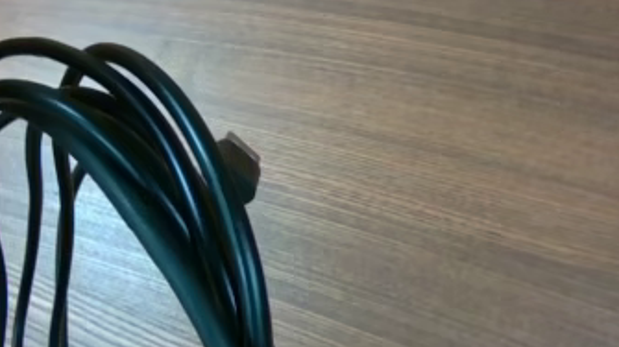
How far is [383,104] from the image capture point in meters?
0.456

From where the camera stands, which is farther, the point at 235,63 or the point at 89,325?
the point at 235,63

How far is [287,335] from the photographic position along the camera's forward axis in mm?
404

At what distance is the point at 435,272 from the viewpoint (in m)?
0.406

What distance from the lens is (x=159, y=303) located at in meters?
0.426

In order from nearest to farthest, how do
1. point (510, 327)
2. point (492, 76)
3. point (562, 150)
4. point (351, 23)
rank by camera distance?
point (510, 327) < point (562, 150) < point (492, 76) < point (351, 23)

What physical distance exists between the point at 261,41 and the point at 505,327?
283mm

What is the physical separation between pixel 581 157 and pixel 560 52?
83 millimetres

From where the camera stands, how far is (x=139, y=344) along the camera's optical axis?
0.417m

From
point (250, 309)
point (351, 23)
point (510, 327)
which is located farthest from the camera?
point (351, 23)

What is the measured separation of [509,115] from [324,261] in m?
0.167

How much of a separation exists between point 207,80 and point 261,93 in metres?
0.049

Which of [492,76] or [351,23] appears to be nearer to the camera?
[492,76]

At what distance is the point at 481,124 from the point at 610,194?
94 millimetres

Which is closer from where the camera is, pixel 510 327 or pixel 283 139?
pixel 510 327

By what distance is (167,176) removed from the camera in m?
0.092

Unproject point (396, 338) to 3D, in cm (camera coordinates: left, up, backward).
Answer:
(-5.5, -10.7, -39.4)

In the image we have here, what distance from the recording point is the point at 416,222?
0.419m

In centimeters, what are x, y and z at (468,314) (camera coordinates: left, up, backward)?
(-10.0, -9.0, -39.3)

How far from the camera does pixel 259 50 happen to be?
490 millimetres

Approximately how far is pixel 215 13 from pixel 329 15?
0.100 m

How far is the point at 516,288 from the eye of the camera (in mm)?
395

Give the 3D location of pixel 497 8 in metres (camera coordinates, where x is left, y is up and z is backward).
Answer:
(-0.143, 0.127, -0.470)
